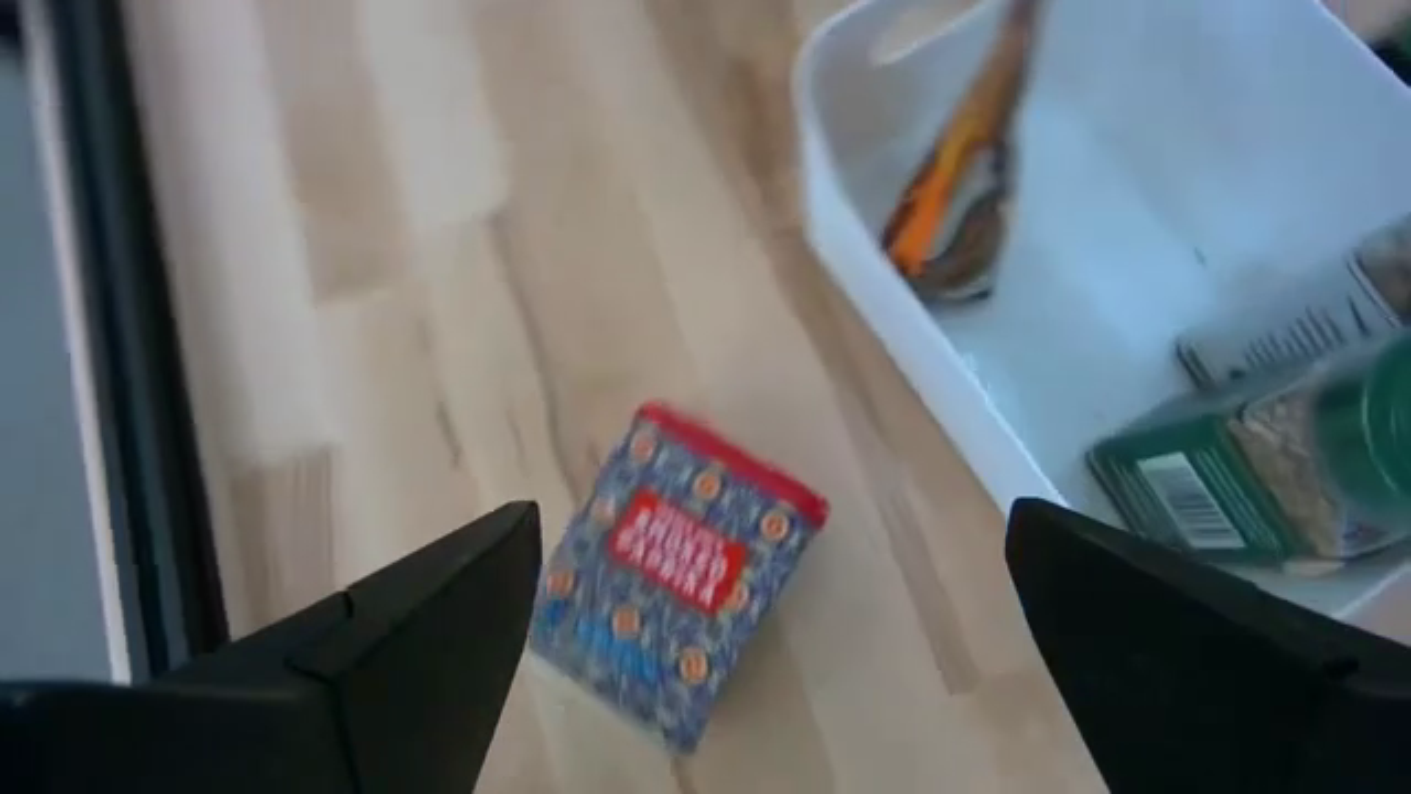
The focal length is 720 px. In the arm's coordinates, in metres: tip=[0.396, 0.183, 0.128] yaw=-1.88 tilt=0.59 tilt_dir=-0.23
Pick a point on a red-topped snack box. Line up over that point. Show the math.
Red-topped snack box: pixel (671, 567)
Where the gripper would land: (768, 549)
Error right in the picture ≈ -0.028 m
Error up in the picture ≈ -0.005 m
Picture right, in the arm's axes = (cos(yaw), sin(yaw)) = (cos(-1.88), sin(-1.88)) = (-0.304, -0.953)
Picture up, in the arm's axes = (-sin(yaw), cos(yaw)) = (0.953, -0.304)
Move = error right × picture right + error up × picture up = -0.028 × (-0.304, -0.953) + (-0.005) × (0.953, -0.304) = (0.004, 0.028) m
Goal = tip + move = (0.396, 0.183) + (0.004, 0.028) = (0.400, 0.211) m
Length of the move = √(0.004² + 0.028²) = 0.028 m
Lined up already (within 0.02 m)? 0.028 ≥ 0.02, so no
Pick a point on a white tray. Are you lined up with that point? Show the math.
White tray: pixel (927, 351)
Where the gripper would land: (768, 549)
Error right in the picture ≈ 0.049 m
Error up in the picture ≈ 0.059 m
Picture right, in the arm's axes = (cos(yaw), sin(yaw)) = (cos(-1.88), sin(-1.88)) = (-0.304, -0.953)
Picture up, in the arm's axes = (-sin(yaw), cos(yaw)) = (0.953, -0.304)
Move = error right × picture right + error up × picture up = 0.049 × (-0.304, -0.953) + 0.059 × (0.953, -0.304) = (0.041, -0.065) m
Goal = tip + move = (0.396, 0.183) + (0.041, -0.065) = (0.437, 0.118) m
Length of the move = √(0.041² + (-0.065)²) = 0.077 m
Lined up (within 0.02 m)? 0.077 ≥ 0.02, so no
